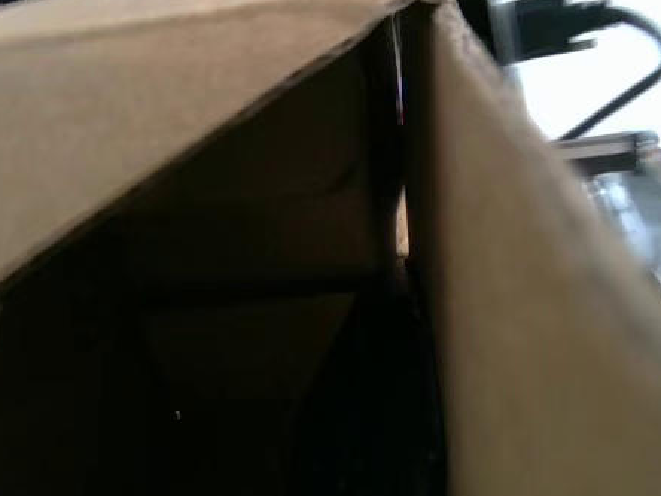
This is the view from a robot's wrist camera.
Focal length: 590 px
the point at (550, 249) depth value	0.038m
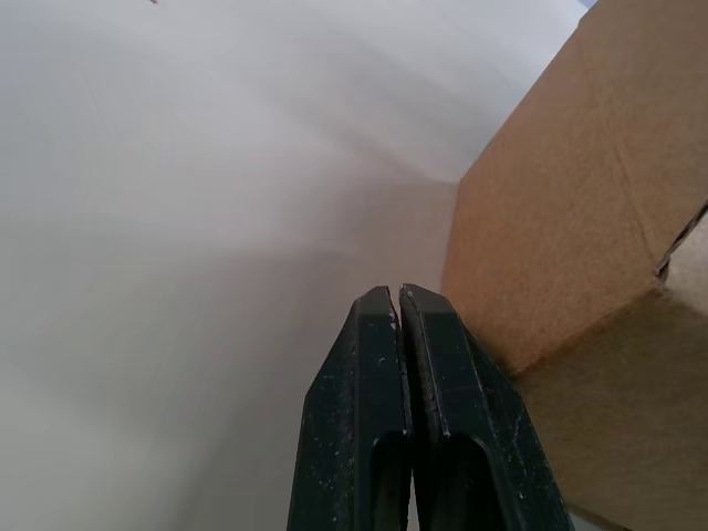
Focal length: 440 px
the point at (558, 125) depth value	0.094m
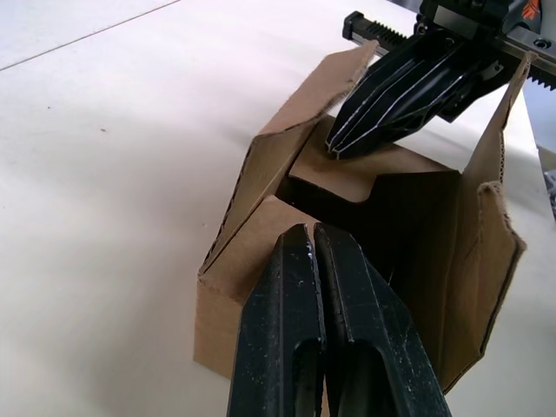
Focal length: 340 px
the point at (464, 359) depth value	0.072m
